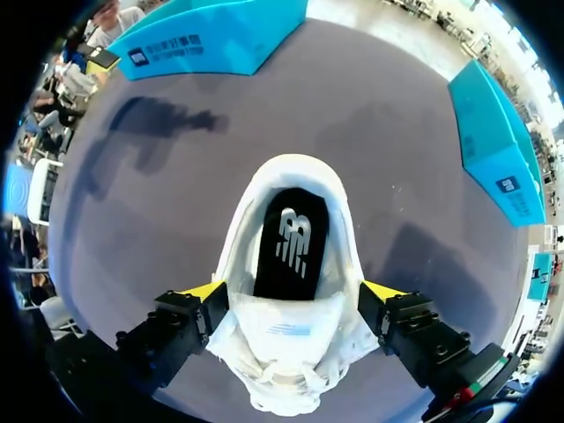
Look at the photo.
Relative to the camera, the tongue @ (286, 330) sits at a depth of 0.11 m.
Seen from the camera, the spot at pixel (424, 151) lies at a depth of 0.23 m.
In camera coordinates, the spot at pixel (413, 212) has a depth of 0.22 m.
Measured from the camera, the spot at pixel (358, 197) is 0.21 m away.
